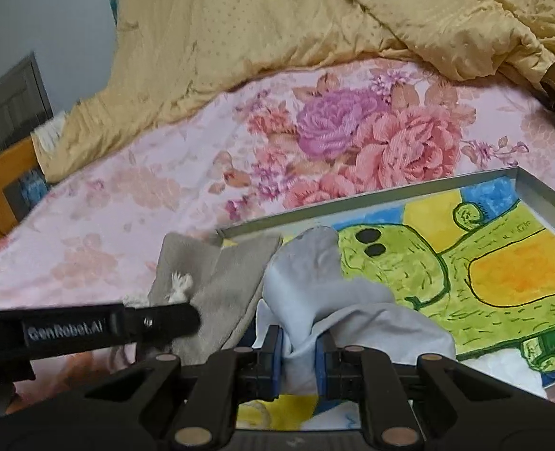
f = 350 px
Between point (x=235, y=142) and point (x=137, y=30), the one closer to the camera is point (x=235, y=142).
Relative to the camera, point (x=496, y=122) sits at a depth of 16 in.
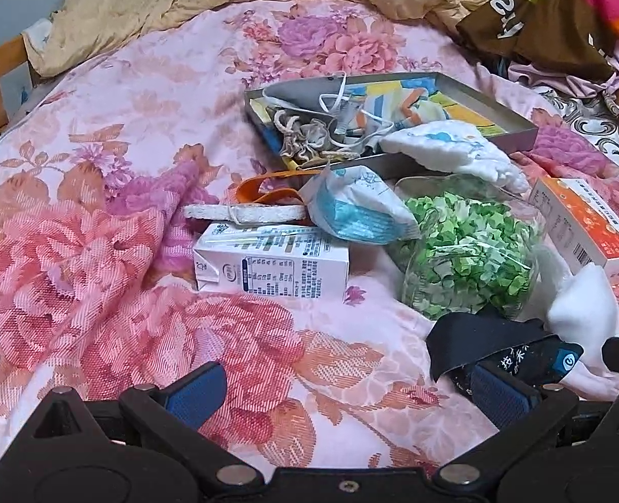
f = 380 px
Between point (x=463, y=385) and point (x=380, y=497), the one closer to the camera is point (x=380, y=497).
Relative to the camera, point (x=308, y=174) sits at a depth of 13 in.
